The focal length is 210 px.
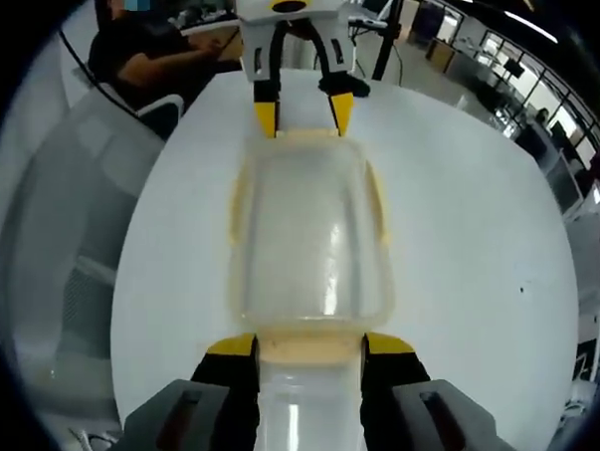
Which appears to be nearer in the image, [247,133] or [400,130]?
[247,133]

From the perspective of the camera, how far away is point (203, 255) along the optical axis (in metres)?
0.195

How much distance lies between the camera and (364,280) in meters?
0.183

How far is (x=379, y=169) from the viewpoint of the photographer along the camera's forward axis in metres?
0.255

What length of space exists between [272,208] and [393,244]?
0.132 m

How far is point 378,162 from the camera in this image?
261 millimetres

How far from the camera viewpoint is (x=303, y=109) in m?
0.309

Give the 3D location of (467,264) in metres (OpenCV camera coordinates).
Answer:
(0.211, 0.047, 0.202)

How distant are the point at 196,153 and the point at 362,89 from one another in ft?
1.045

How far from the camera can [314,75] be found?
0.381m

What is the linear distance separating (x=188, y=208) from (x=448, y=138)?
45.8 centimetres

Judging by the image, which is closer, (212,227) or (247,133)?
(212,227)

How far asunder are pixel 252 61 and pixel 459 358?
0.378 meters

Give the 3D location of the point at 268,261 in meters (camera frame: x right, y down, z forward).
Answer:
(-0.027, 0.031, 0.178)

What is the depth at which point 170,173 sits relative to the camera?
240 mm

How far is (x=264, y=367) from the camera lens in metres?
0.152

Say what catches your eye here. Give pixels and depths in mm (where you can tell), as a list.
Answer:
- worktop [474, 259]: 206 mm
- container [310, 238]
- grey chair [72, 249]
